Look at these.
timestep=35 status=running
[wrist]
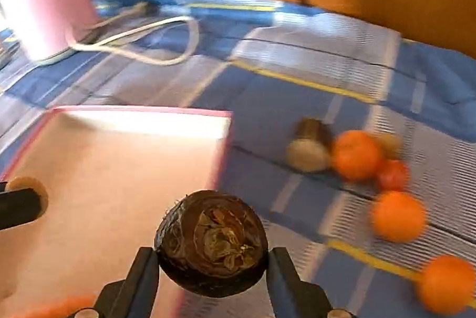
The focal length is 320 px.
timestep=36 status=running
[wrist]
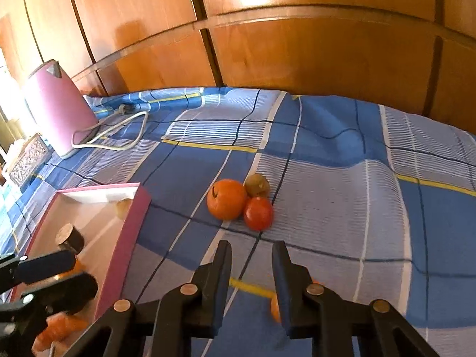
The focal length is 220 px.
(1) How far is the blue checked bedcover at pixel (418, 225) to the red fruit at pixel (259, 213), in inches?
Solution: 6.2
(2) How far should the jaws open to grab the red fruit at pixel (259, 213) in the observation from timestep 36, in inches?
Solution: 1.0
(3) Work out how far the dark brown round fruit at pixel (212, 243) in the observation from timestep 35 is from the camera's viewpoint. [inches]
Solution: 4.5
